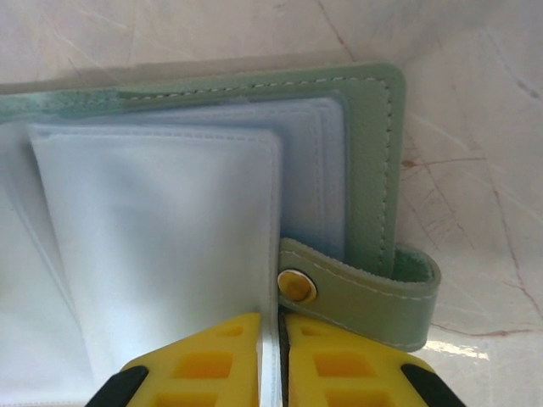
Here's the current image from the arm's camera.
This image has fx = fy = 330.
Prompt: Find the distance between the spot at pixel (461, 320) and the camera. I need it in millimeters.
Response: 86

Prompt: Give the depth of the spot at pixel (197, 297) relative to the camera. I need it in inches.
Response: 3.4

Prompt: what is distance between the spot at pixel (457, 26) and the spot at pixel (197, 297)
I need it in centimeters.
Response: 8.1

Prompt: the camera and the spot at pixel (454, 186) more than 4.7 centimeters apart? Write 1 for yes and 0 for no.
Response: 1

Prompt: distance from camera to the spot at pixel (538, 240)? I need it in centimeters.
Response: 7.2

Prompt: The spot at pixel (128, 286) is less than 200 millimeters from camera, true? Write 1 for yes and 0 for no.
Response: 1

